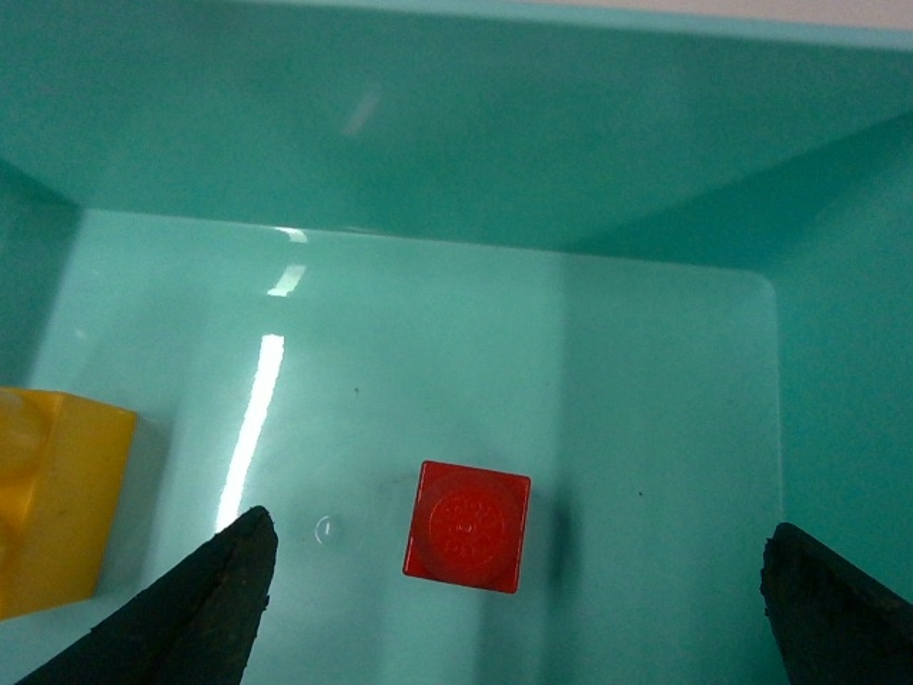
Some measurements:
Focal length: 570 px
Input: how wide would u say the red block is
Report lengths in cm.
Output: 2.8 cm
